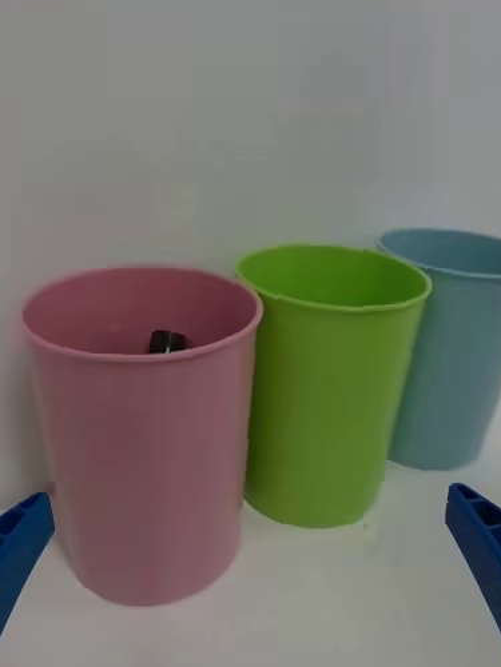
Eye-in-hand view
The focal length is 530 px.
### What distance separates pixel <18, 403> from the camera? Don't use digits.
Forty-five centimetres

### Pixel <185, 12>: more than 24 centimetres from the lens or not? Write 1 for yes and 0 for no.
1

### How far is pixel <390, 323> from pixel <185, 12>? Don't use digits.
Twenty-eight centimetres

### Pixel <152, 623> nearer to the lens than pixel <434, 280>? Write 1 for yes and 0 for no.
1

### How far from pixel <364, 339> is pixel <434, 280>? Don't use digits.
Twelve centimetres

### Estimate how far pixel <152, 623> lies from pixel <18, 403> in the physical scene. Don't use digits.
Twenty-one centimetres

